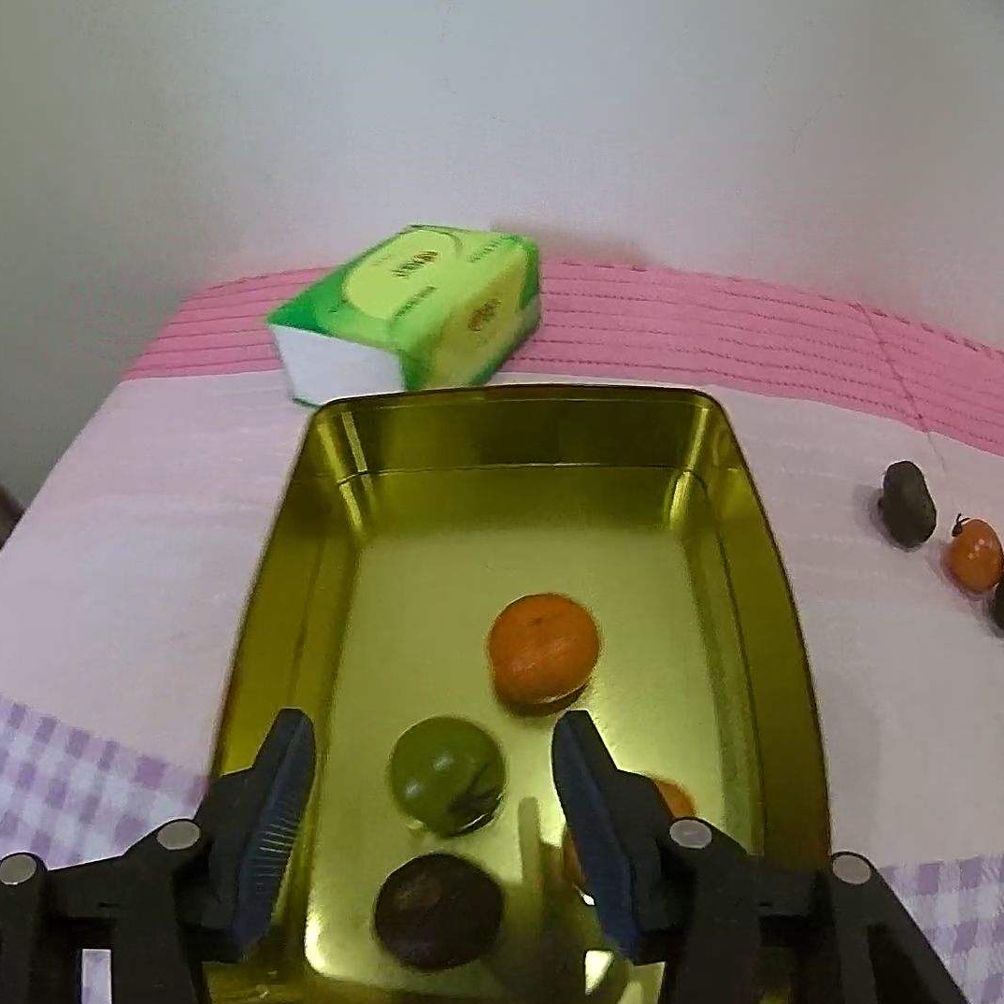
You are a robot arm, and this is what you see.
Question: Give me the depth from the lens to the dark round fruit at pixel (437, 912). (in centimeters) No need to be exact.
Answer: Approximately 14 centimeters

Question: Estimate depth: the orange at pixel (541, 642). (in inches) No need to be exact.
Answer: Approximately 7 inches

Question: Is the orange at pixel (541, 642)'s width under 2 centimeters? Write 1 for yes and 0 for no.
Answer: 0

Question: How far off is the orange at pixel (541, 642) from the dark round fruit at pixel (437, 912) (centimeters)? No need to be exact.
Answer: Approximately 9 centimeters

